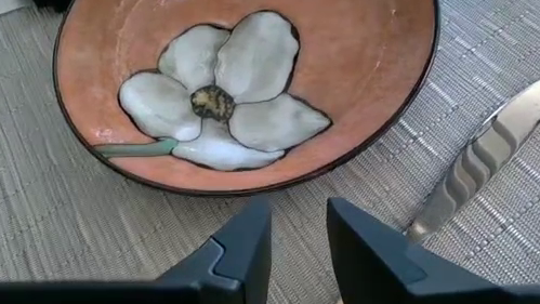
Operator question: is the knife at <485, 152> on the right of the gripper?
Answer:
Yes
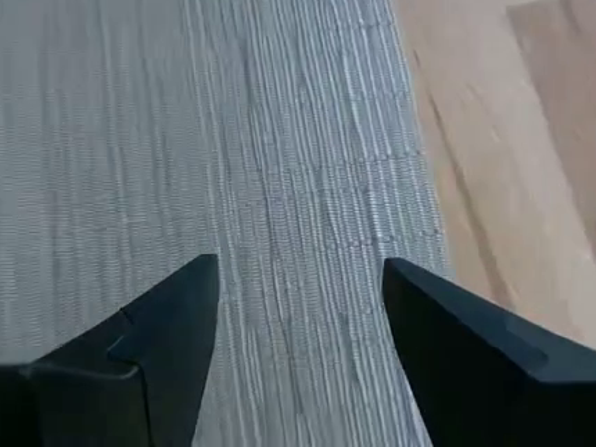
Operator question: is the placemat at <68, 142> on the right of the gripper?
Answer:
No
